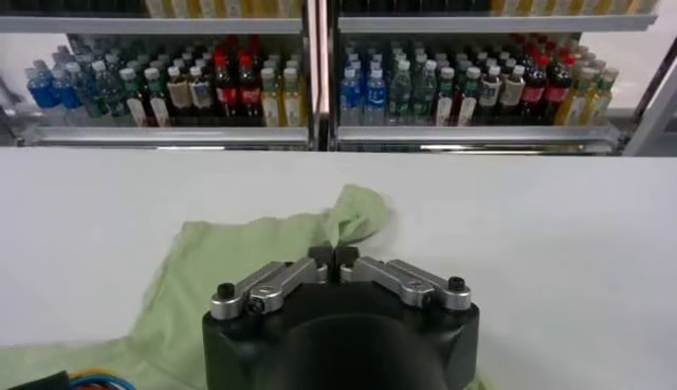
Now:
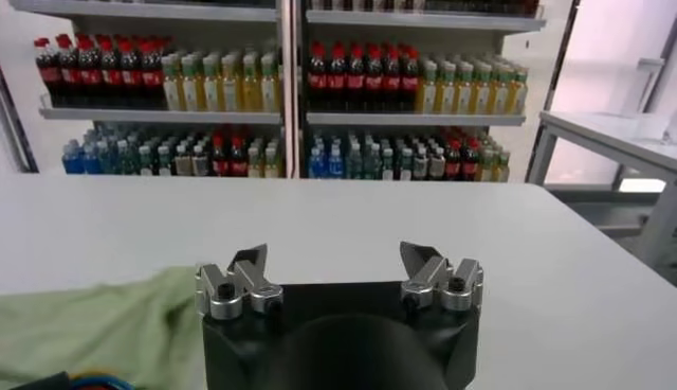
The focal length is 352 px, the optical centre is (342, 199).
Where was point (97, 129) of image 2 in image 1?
[71, 46]
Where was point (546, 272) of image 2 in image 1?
out of view
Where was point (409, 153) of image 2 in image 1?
[477, 73]
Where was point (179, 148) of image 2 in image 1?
[171, 71]
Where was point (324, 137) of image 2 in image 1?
[360, 51]
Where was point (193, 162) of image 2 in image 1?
[191, 90]
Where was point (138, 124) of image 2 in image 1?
[118, 37]
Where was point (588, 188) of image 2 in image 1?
out of view
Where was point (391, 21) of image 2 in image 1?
out of view
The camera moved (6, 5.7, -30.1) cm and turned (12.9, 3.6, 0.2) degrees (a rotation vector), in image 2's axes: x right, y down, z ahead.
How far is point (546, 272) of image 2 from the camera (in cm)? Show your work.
In image 1: out of view, so can't triangulate
Depth by eye ≈ 40.3 cm
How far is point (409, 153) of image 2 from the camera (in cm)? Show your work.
In image 1: (477, 73)
Lens distortion: small
Without the rotation = (477, 73) rotated by (-12.9, -3.6, -0.2) degrees = (446, 158)
Parallax in x = 446 - 409 = 37 px
Pixels from centre = 446 - 342 = 104 px
Depth = (focal length * move right - pixels from centre * move ahead) / parallax = (352 * 6 - 104 * (-30.1)) / 37 = (2112 - (-3130.4)) / 37 = 5242.4 / 37 = 141.7 cm
